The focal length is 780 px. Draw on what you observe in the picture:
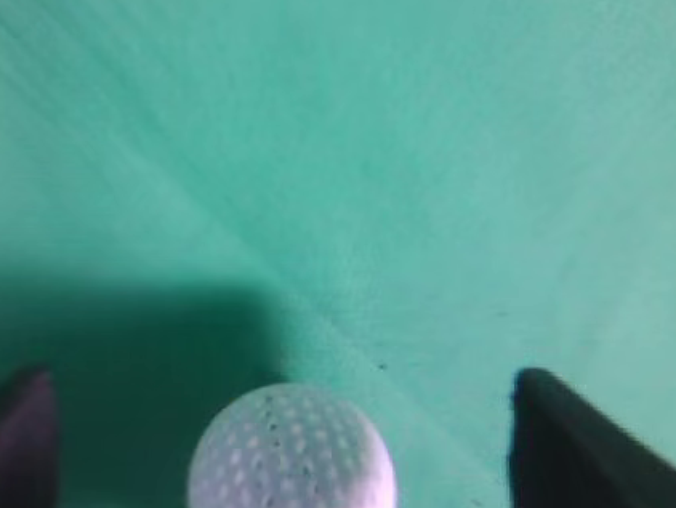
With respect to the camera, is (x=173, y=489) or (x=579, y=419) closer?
(x=579, y=419)

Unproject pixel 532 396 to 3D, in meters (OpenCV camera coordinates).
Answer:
(0.026, 0.019, 0.109)

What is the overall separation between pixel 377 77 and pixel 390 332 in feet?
0.208

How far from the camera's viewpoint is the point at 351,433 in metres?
0.165

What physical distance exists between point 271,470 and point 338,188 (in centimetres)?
7.1

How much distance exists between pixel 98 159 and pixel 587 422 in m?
0.134

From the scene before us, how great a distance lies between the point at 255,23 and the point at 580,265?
0.100 meters

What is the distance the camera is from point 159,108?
19.1 cm

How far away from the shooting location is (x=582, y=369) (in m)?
0.204

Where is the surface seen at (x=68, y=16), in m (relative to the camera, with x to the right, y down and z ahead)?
(-0.066, -0.058, 0.186)

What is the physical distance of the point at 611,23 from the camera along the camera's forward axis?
0.194 m

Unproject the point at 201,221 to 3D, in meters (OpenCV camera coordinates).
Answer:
(-0.034, -0.008, 0.194)

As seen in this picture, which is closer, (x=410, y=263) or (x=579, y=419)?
(x=579, y=419)

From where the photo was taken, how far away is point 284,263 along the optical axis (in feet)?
0.643

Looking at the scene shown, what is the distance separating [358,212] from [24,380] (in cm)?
10.5

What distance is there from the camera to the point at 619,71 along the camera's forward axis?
195mm

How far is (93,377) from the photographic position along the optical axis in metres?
0.196

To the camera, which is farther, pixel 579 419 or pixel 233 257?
pixel 233 257

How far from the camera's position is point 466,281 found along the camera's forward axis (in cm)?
20.0

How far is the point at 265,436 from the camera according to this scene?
0.525ft

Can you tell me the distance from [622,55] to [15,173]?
15.2 centimetres
